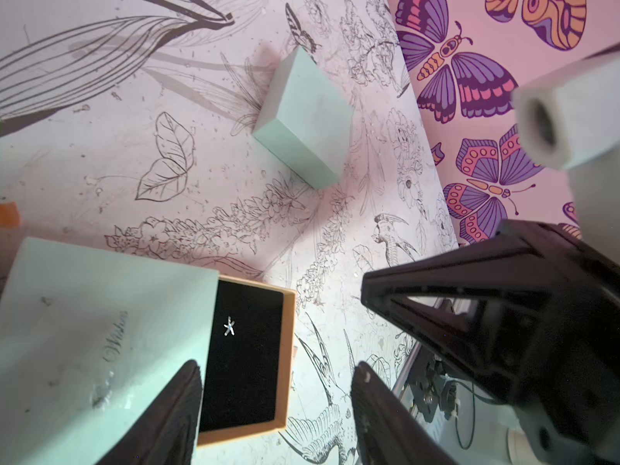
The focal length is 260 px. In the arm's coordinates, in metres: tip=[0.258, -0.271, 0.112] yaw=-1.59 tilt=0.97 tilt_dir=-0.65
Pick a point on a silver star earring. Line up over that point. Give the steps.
Silver star earring: at (228, 326)
Going straight down, the gripper lands at: (197, 350)
Offset right in the picture ≈ 0.026 m
Offset up in the picture ≈ 0.009 m
Picture right, in the arm's axes = (cos(yaw), sin(yaw)) = (cos(-1.59), sin(-1.59)) = (-0.019, -1.000)
Picture up, in the arm's axes = (-sin(yaw), cos(yaw)) = (1.000, -0.019)
Move = offset right · picture right + offset up · picture up = 0.026 · (-0.019, -1.000) + 0.009 · (1.000, -0.019) = (0.009, -0.026) m
Goal = tip + move = (0.258, -0.271) + (0.009, -0.026) = (0.267, -0.297) m
Distance to move = √(0.009² + (-0.026)²) = 0.028 m
Lined up before moving (within 0.02 m)? 0.028 ≥ 0.02, so no
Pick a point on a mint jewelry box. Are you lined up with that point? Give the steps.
Mint jewelry box: at (80, 341)
Going straight down, the gripper lands at: (197, 350)
Offset right in the picture ≈ -0.054 m
Offset up in the picture ≈ 0.008 m
Picture right, in the arm's axes = (cos(yaw), sin(yaw)) = (cos(-1.59), sin(-1.59)) = (-0.019, -1.000)
Picture up, in the arm's axes = (-sin(yaw), cos(yaw)) = (1.000, -0.019)
Move = offset right · picture right + offset up · picture up = -0.054 · (-0.019, -1.000) + 0.008 · (1.000, -0.019) = (0.009, 0.054) m
Goal = tip + move = (0.258, -0.271) + (0.009, 0.054) = (0.267, -0.217) m
Distance to move = √(0.009² + 0.054²) = 0.055 m
Lined up (within 0.02 m)? 0.055 ≥ 0.02, so no
